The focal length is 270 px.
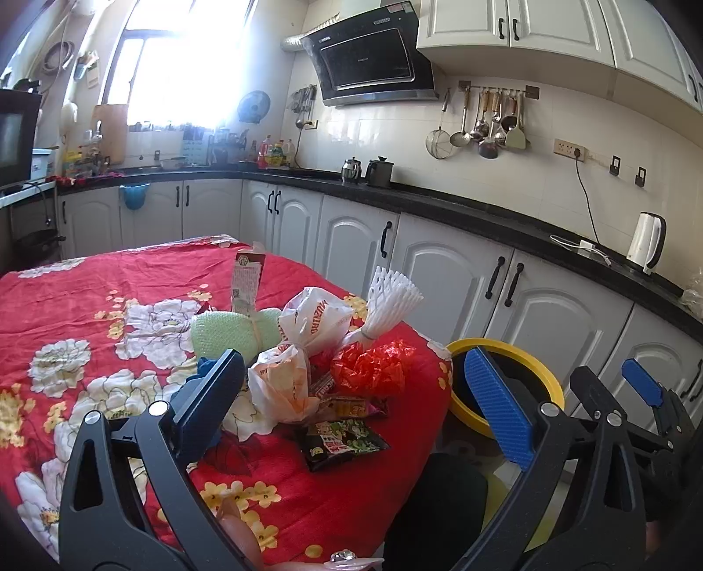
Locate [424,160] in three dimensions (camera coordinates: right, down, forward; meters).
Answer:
(0.394, -0.642, 1.318)

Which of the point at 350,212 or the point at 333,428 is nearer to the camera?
the point at 333,428

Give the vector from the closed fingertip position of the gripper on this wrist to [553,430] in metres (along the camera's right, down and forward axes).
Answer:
(0.059, 0.009, -0.078)

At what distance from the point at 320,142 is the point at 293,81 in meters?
0.840

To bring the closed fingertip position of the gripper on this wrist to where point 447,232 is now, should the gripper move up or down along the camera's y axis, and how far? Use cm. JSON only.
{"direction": "up", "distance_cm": 17.6}

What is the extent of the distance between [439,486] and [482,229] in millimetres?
626

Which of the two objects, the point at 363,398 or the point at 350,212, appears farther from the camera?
the point at 350,212

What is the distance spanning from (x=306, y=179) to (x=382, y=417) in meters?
1.071

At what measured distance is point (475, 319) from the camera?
74.2cm

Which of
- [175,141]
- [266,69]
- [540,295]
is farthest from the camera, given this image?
[266,69]

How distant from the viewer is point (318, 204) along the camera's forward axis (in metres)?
1.140

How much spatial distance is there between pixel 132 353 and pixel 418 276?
2.597 ft

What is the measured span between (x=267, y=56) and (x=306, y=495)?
2743 mm

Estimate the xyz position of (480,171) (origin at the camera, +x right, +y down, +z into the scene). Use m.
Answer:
(0.627, -0.523, 1.127)

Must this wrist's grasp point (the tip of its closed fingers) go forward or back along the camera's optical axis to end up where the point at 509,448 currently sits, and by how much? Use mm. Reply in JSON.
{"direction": "back", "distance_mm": 67}

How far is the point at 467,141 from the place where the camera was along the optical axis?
1116 millimetres

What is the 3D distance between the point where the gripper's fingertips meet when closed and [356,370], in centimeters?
11.7

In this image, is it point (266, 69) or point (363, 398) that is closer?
point (363, 398)

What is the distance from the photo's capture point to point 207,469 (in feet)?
0.506

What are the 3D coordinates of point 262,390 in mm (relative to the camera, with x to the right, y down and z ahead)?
(-70, 87, 193)

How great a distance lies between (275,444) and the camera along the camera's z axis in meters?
0.200

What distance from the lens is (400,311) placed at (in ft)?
0.926

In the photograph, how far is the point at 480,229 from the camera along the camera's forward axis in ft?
2.213

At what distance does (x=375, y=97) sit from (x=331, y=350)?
1606 millimetres

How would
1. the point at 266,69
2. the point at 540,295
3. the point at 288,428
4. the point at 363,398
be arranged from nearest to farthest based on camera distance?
the point at 288,428, the point at 363,398, the point at 540,295, the point at 266,69

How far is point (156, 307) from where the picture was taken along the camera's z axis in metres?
0.336

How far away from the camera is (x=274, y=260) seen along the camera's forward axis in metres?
0.580
